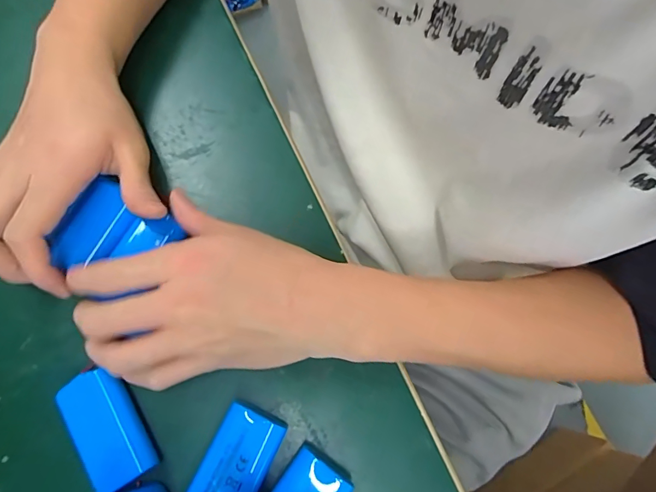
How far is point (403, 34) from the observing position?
22.9 centimetres

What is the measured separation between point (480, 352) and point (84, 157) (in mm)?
264

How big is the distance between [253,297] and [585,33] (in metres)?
0.188

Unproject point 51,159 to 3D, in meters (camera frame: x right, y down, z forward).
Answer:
(-0.166, -0.052, 0.243)

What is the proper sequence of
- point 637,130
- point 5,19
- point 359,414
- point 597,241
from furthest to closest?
point 5,19 → point 359,414 → point 597,241 → point 637,130

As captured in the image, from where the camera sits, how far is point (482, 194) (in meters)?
0.271

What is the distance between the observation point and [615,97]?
177 millimetres

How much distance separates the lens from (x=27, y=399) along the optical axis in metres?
0.253

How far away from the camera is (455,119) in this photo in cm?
24.5

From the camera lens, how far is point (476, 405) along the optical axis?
39.7 centimetres

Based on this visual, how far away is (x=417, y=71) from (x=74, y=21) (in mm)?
228

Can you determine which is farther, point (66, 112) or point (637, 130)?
point (66, 112)

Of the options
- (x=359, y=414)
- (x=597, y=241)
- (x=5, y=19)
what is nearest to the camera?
(x=597, y=241)

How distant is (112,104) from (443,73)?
20.6 cm

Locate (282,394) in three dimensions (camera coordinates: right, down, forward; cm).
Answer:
(-3.0, 9.7, 26.2)

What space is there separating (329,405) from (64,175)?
0.217m

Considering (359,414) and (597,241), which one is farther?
(359,414)

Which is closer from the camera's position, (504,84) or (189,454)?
(504,84)

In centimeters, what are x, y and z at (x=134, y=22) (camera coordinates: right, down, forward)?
(-14.2, -16.3, 30.3)

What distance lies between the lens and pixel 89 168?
252 mm

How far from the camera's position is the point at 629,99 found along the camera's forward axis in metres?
0.176

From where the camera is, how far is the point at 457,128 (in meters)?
0.251

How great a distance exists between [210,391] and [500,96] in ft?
0.780
